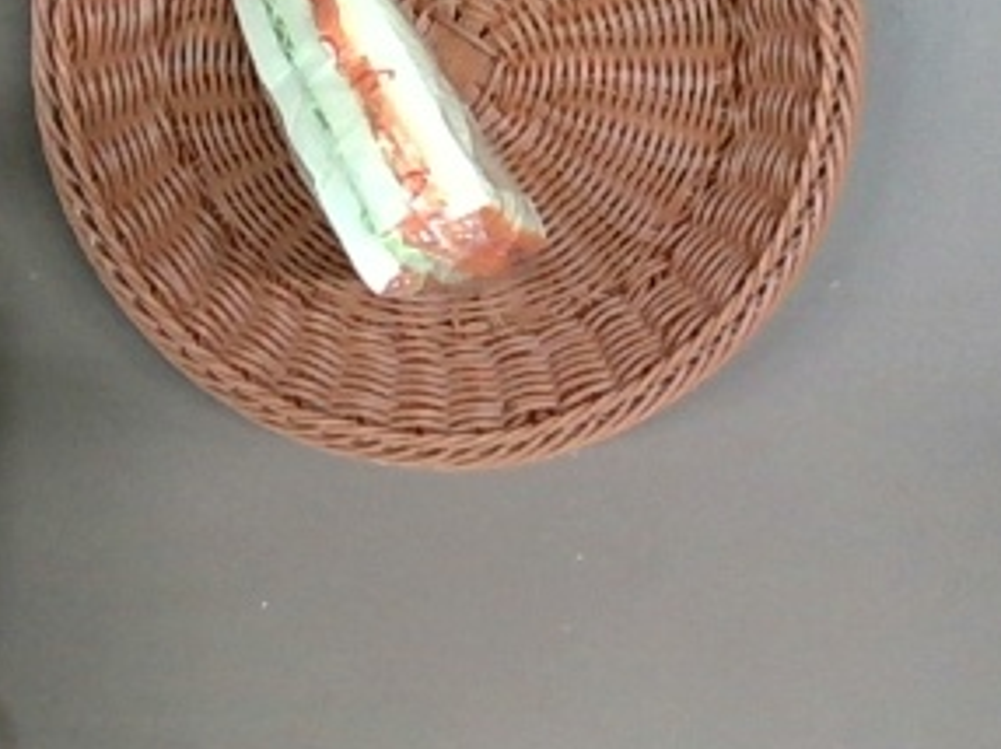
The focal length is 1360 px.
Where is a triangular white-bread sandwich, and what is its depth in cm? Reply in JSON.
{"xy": [418, 197], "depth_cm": 42.7}
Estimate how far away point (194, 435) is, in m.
0.582
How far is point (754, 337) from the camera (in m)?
0.556
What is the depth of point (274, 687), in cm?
61.6
